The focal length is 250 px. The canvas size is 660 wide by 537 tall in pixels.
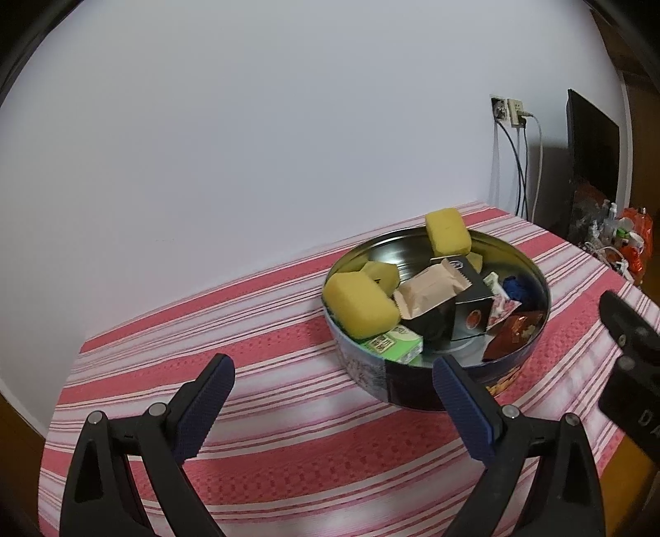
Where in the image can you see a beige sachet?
[429, 289]

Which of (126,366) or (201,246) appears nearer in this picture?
(126,366)

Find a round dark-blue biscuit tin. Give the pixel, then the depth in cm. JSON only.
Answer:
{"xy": [417, 393], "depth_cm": 16.8}

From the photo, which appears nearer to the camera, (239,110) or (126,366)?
(126,366)

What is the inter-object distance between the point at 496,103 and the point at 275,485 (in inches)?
33.05

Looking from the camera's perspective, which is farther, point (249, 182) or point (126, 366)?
point (249, 182)

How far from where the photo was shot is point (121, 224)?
34.7cm

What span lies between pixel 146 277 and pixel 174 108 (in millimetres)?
322

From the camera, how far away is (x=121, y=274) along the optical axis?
38.6 centimetres

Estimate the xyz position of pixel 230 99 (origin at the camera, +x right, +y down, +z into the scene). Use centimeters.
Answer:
(-16.5, -30.2, 31.3)

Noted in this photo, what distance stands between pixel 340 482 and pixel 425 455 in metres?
0.07

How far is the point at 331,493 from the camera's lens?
0.451ft

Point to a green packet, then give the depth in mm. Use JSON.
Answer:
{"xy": [392, 343], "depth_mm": 205}

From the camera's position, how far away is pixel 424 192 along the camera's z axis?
0.51m

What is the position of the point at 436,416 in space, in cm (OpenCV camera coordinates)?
(8.5, 10.7, 17.2)

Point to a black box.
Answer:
(437, 318)

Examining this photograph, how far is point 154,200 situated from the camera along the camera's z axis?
0.35 meters

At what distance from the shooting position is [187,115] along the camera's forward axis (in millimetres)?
301

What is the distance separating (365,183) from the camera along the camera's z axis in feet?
1.51

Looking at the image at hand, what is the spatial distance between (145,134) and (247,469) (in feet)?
1.61

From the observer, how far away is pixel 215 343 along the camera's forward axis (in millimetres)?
299
